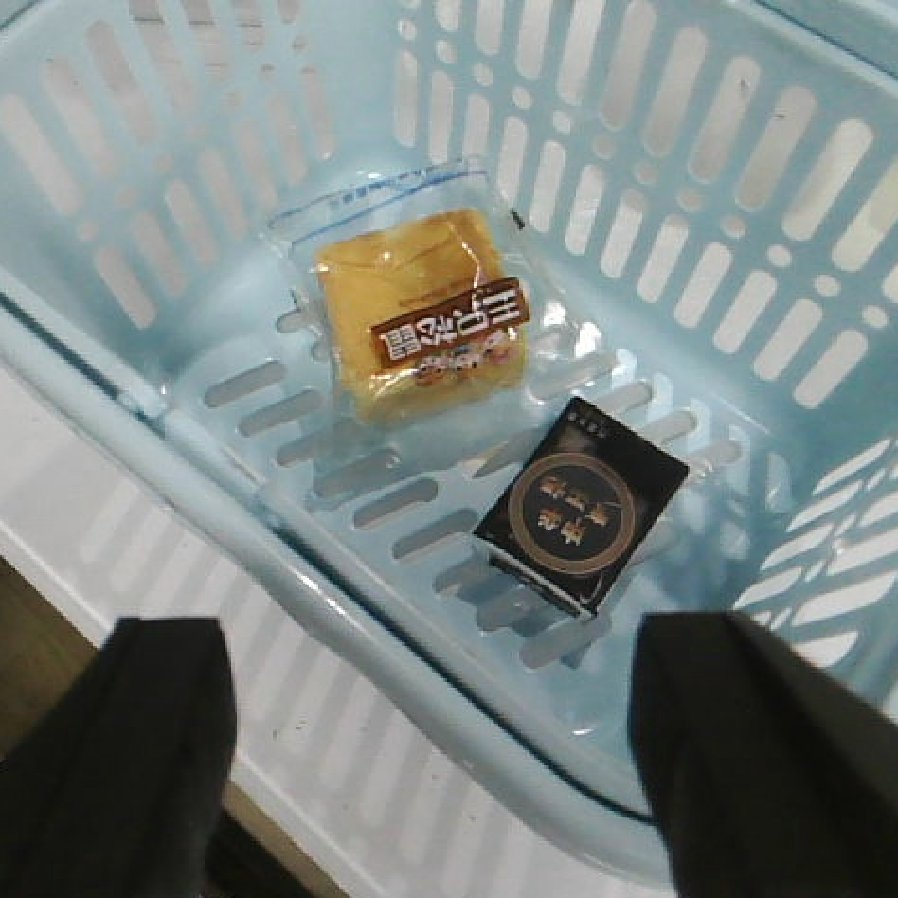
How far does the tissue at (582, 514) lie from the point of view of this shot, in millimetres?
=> The camera is 359 mm from the tissue at (582, 514).
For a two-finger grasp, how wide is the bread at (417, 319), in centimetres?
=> 7.7 cm wide.
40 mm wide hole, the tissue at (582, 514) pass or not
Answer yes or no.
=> no
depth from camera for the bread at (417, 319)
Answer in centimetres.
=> 36.9 cm.
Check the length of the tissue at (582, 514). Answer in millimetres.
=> Around 74 mm, longest side.
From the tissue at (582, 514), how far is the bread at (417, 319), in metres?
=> Best guess: 0.100 m.
